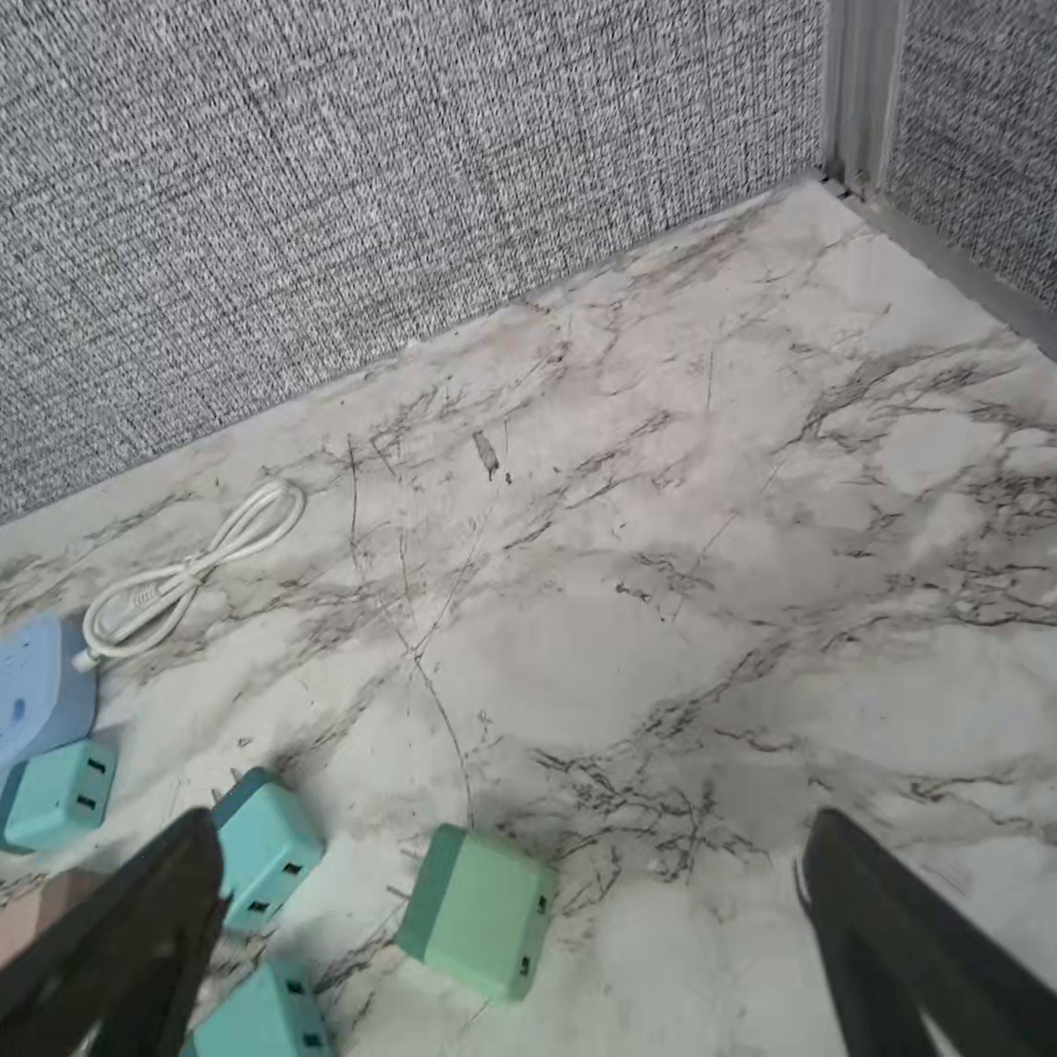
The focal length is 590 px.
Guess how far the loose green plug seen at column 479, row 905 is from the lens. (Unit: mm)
208 millimetres.
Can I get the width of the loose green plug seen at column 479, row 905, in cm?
4.9 centimetres.
